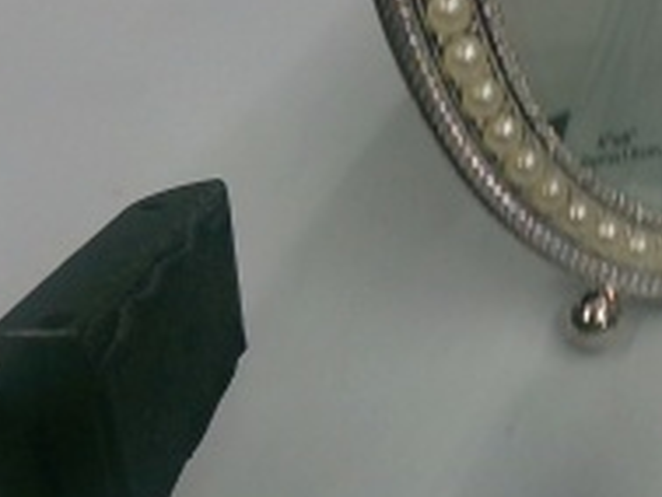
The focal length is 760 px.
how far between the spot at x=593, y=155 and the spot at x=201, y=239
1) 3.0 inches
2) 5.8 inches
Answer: 1
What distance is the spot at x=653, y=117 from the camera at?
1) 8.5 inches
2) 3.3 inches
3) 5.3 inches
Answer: 3
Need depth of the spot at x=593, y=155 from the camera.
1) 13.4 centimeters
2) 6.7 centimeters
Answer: 1
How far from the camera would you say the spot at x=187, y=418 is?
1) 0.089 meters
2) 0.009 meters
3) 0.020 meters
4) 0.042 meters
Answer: 1
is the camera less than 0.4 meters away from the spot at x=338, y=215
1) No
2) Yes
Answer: 2
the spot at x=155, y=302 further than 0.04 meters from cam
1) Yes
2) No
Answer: 1
